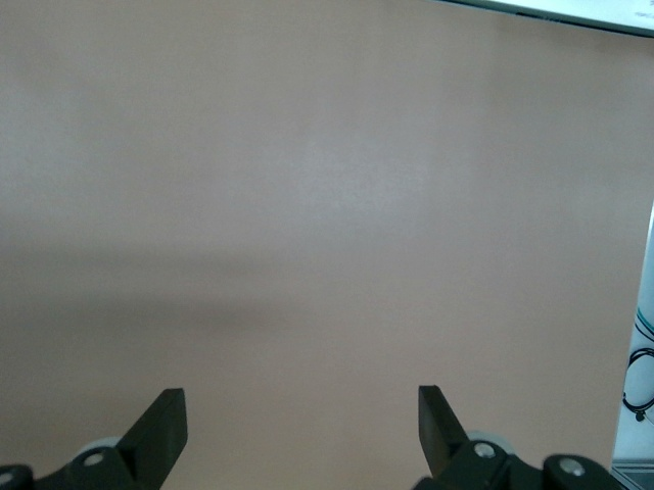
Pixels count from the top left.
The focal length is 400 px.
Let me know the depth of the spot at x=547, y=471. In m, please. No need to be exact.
Estimated at 0.10 metres.
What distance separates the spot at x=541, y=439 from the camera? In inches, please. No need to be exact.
Estimated at 28 inches.
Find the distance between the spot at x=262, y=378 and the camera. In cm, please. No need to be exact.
It's 64 centimetres away.
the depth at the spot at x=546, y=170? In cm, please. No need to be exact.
66 centimetres, roughly.
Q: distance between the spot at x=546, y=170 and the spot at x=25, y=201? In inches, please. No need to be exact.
The distance is about 32 inches.
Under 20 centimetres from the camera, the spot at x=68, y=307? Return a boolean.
false
